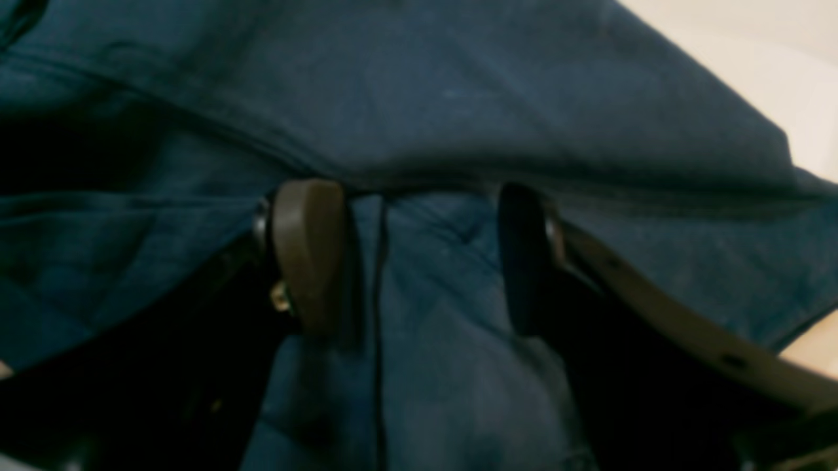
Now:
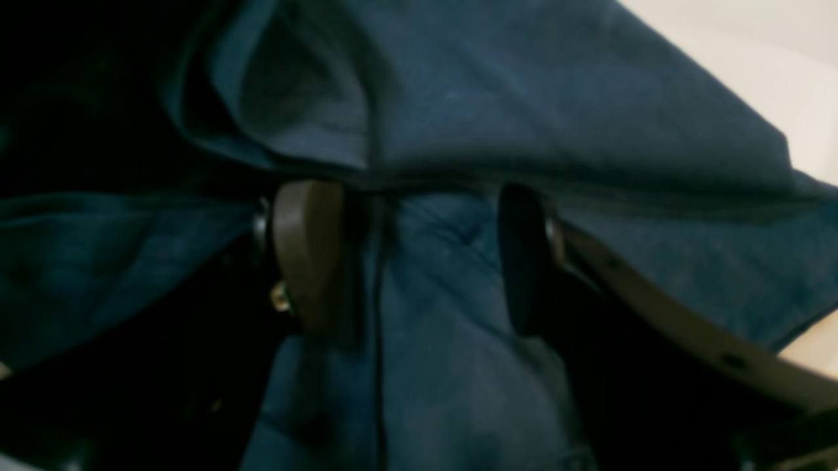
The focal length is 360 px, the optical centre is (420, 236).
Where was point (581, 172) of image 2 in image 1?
[581, 169]
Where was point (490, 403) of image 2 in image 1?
[489, 401]
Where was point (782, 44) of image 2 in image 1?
[783, 42]
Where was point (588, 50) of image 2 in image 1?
[588, 47]
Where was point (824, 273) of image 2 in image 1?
[826, 273]
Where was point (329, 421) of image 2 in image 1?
[326, 419]
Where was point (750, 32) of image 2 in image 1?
[751, 30]
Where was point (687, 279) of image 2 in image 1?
[688, 277]
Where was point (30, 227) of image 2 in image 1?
[28, 221]
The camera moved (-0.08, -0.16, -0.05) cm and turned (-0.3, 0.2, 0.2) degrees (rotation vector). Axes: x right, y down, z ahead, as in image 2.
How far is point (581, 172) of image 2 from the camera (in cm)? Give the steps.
Same point in image 1: (581, 169)
Lens distortion: small
Without the rotation = (581, 169) rotated by (0.3, -0.2, -0.2) degrees = (579, 167)
Parallax in y = 167 − 172 = -5 px, too small to triangulate
Depth by eye ≈ 11.1 cm
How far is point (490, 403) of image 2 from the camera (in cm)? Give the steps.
Same point in image 1: (489, 401)
Lens distortion: small
Without the rotation = (489, 401) rotated by (0.3, -0.2, -0.2) degrees = (488, 398)
Parallax in y = 398 − 403 = -5 px, too small to triangulate
Depth by eye ≈ 11.8 cm
